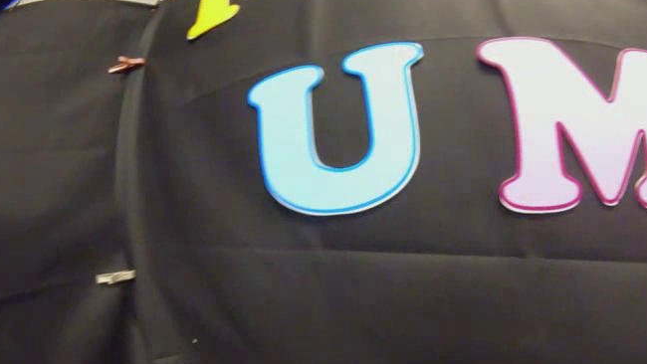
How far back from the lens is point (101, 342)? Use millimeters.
Depth: 638 millimetres.
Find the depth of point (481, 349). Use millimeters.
Roughly 384 millimetres.
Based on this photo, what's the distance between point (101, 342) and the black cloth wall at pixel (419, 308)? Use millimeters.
approx 840 millimetres
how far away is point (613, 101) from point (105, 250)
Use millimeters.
Roughly 1155 millimetres in a straight line.
